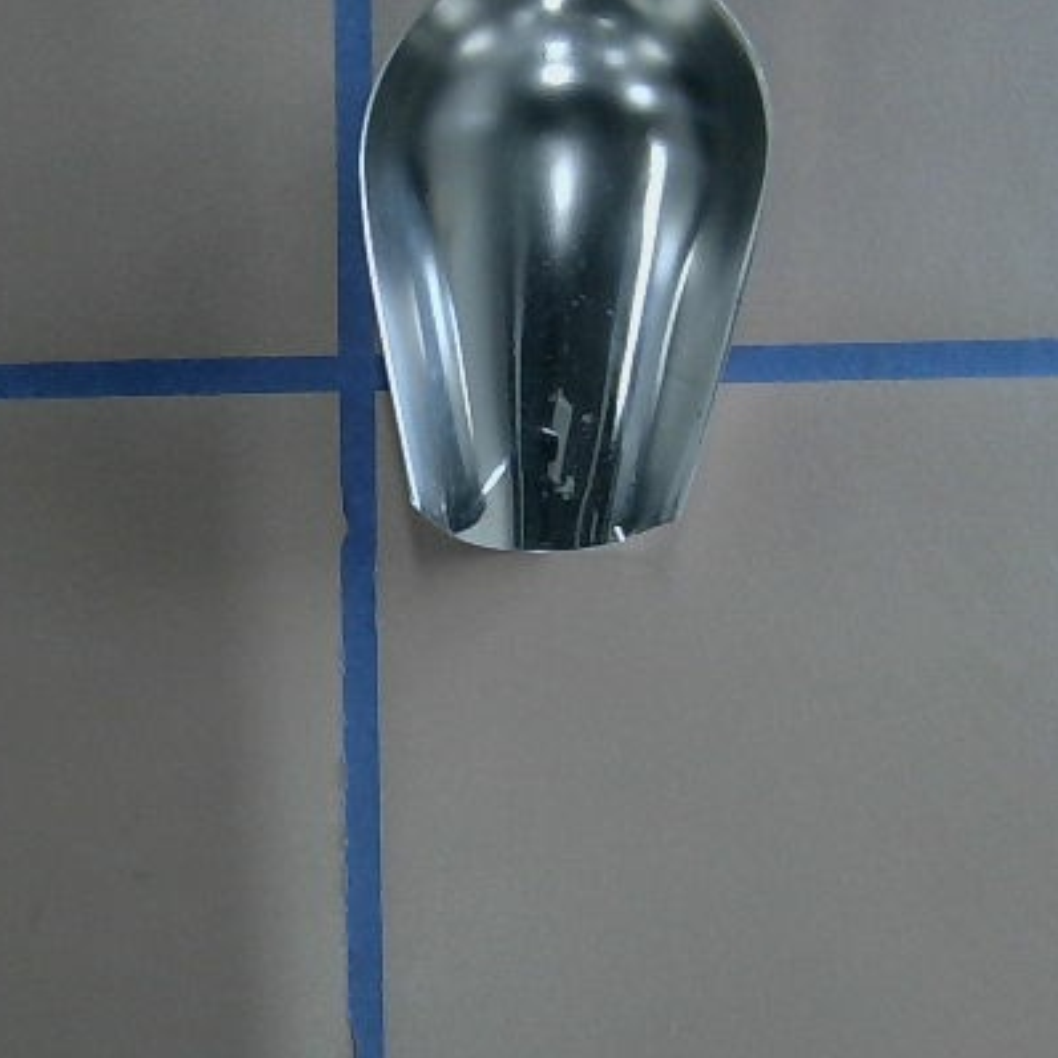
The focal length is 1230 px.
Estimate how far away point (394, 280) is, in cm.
30.7
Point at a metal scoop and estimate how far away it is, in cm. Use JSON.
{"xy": [564, 243], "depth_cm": 30.4}
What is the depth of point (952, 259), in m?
0.329
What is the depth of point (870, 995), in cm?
33.6
